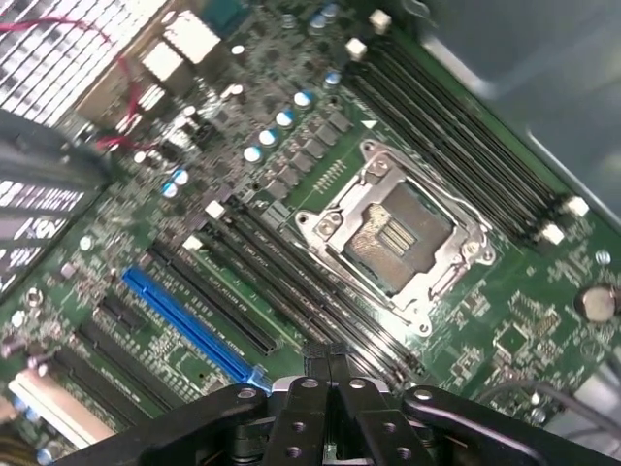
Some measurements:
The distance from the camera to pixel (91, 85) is 0.179 meters.
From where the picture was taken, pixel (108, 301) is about 0.208 meters away.
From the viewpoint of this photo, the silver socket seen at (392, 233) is 0.218 meters away.
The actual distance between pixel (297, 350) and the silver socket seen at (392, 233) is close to 0.087 meters.
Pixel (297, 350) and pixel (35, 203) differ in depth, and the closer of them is pixel (35, 203).
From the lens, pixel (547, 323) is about 0.224 meters away.
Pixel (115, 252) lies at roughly 0.218 meters from the camera.
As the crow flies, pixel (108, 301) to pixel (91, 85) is 0.111 meters.
